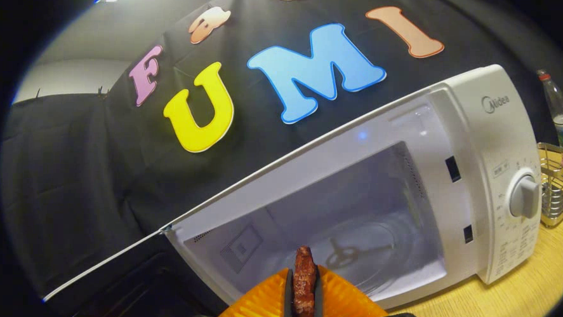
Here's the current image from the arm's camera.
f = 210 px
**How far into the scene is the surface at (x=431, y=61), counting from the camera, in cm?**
43.0

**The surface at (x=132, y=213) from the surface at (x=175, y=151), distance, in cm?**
41.5

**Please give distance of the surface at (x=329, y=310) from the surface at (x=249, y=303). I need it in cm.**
4.1

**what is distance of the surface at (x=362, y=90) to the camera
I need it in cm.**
50.2

